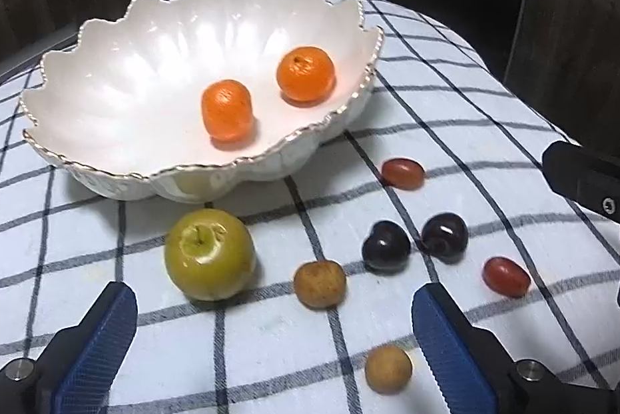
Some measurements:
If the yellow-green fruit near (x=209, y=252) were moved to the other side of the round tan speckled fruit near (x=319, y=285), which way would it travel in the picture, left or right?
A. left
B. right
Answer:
B
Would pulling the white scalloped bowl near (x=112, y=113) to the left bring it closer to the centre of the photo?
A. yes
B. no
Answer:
B
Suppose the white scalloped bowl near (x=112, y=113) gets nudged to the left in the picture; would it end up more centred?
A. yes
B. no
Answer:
B
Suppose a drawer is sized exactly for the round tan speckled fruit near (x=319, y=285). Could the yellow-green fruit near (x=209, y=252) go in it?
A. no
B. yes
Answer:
A
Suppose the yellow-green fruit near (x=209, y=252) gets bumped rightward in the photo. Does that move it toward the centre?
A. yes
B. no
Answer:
A
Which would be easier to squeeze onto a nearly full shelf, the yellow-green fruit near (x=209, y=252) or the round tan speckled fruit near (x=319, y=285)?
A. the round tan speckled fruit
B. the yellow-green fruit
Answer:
A
